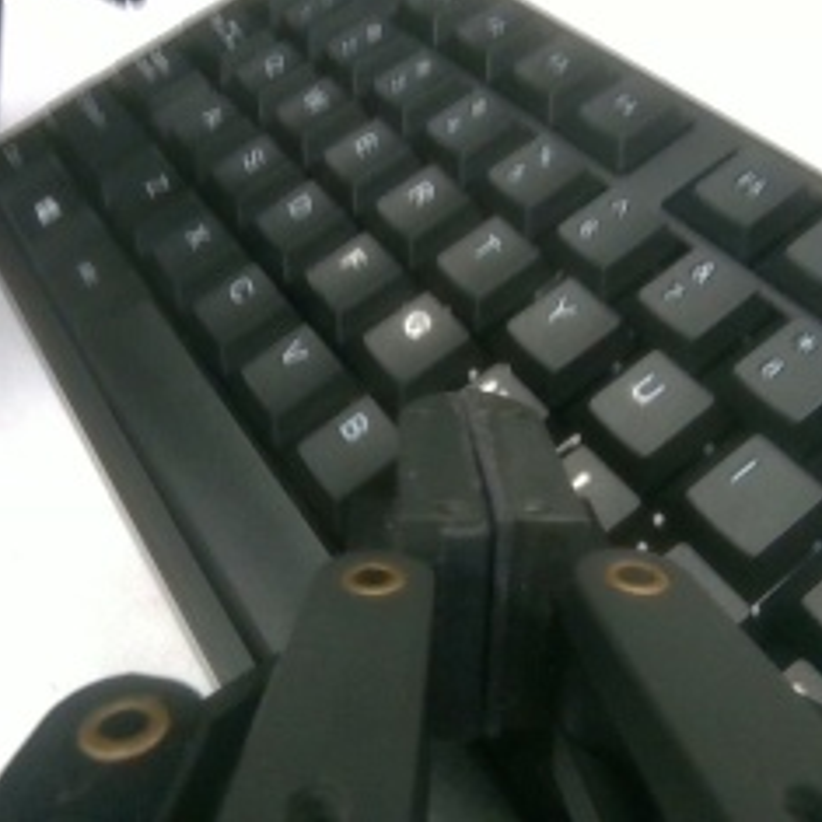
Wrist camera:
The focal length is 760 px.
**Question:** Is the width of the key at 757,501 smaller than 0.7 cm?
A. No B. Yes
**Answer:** A

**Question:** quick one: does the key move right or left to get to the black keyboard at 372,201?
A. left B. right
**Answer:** A

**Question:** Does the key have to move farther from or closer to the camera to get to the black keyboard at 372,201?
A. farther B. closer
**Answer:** A

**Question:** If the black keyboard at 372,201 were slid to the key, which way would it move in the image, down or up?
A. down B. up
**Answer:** A

